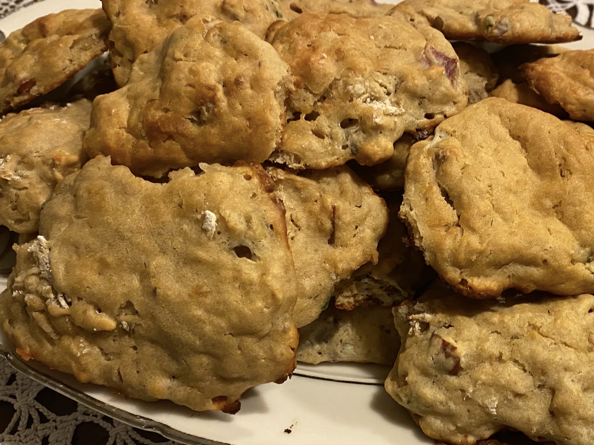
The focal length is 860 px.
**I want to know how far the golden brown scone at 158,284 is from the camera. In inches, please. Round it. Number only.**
10

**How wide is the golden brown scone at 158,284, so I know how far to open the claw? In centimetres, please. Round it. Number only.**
8

